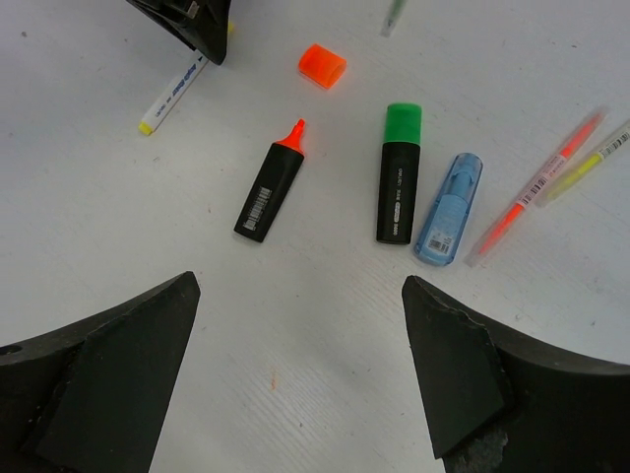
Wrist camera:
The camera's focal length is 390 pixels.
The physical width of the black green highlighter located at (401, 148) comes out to 0.026 metres.
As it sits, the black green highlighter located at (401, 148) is 0.016 metres tall.
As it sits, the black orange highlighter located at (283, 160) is 0.016 metres tall.
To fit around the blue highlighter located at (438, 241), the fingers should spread 0.025 metres.
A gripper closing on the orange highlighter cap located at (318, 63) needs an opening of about 0.034 metres.
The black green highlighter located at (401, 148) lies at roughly 0.277 metres from the camera.
